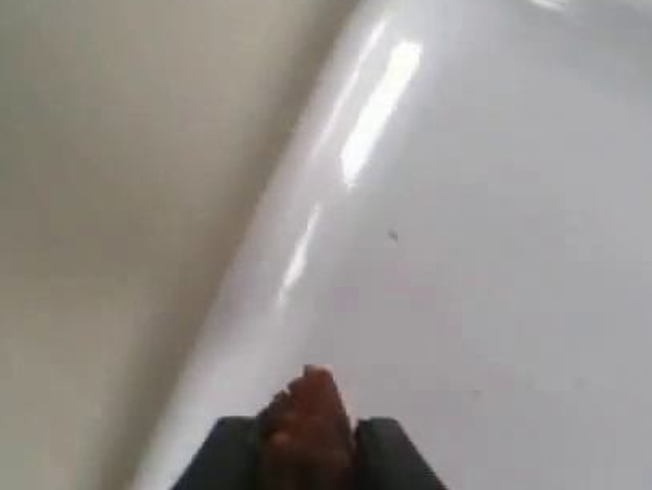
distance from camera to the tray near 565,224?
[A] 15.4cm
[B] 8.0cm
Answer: [A] 15.4cm
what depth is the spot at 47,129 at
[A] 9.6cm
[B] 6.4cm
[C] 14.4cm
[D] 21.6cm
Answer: [D] 21.6cm
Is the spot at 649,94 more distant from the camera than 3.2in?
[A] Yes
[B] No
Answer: [A] Yes
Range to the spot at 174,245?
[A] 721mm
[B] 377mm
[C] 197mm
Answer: [C] 197mm
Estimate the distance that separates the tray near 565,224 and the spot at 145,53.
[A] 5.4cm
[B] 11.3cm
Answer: [B] 11.3cm
